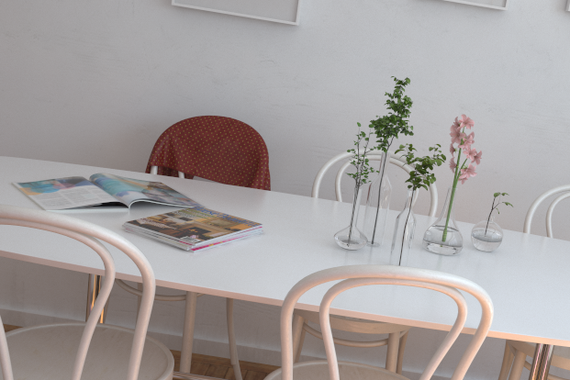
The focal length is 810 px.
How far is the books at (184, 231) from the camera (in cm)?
189.6
